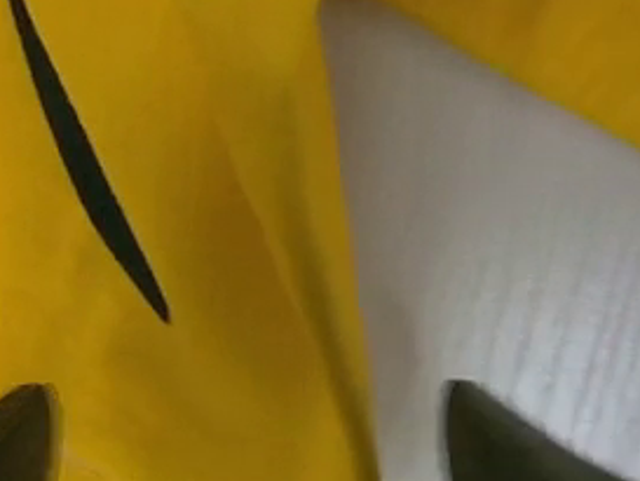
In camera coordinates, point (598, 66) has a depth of 0.151 m.
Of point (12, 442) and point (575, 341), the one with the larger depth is point (575, 341).
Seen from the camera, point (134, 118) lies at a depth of 0.144 m.
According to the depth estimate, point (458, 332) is 0.161 m from the camera.
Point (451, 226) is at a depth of 0.158 m.
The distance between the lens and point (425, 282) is 0.160 m.
